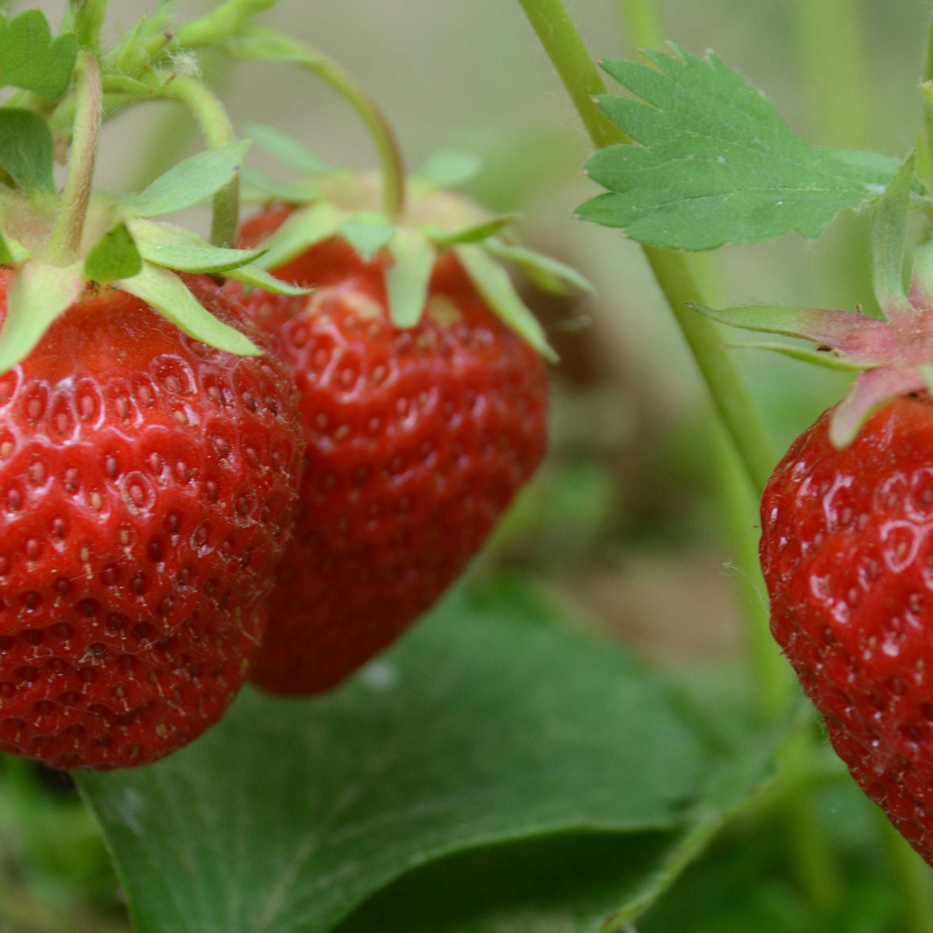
Looking at the green calyx @ 407,234 and the green stem @ 79,161, the camera sits closer to the green stem.
In terms of distance to the camera, between the thick green stalk @ 214,140 and the spot at 283,746 the larger belongs to the spot at 283,746.
From the viewpoint of this photo, the spot at 765,212 is 0.158 meters away.
Comparing the spot at 390,448 with the spot at 103,263, the object at greater depth is the spot at 390,448.
Measured point to point, the thick green stalk @ 214,140 and the green stem @ 79,161 are 0.015 meters apart.
